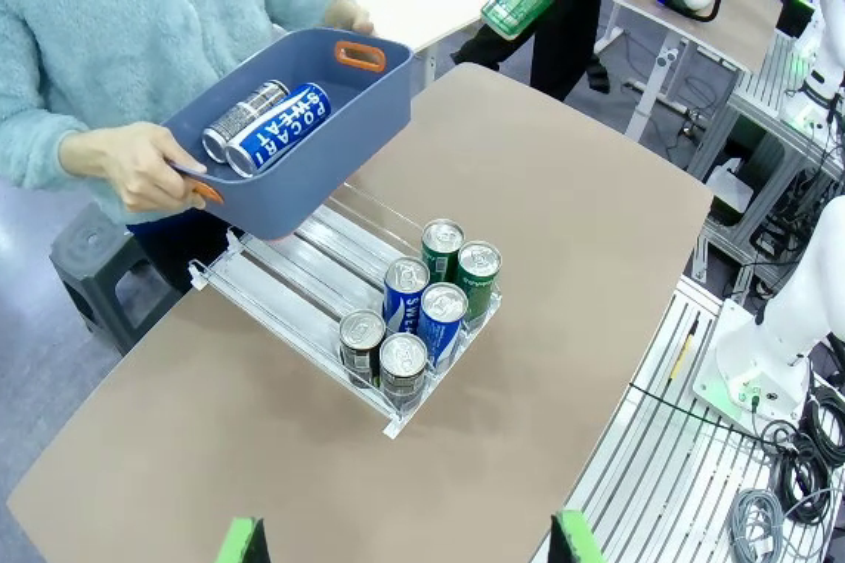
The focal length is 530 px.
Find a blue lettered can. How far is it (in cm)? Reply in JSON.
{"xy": [409, 277], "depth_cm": 59.5}
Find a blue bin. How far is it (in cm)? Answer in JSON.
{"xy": [300, 173], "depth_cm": 52.9}
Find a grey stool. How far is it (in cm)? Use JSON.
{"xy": [93, 251], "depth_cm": 132.3}
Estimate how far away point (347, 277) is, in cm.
75.4
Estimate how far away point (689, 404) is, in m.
0.850
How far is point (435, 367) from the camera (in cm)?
67.9
